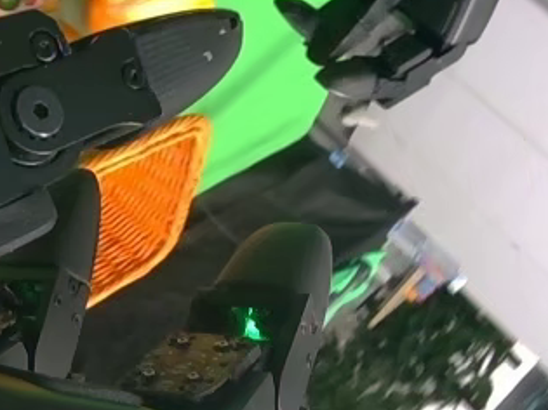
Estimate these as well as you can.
the point at (501, 376) depth from viewpoint: 541 cm
the point at (148, 228) range from camera: 61 cm
the point at (444, 237) camera range: 301 cm
proximity winner the point at (505, 105) vs the point at (199, 244): The point at (199, 244)
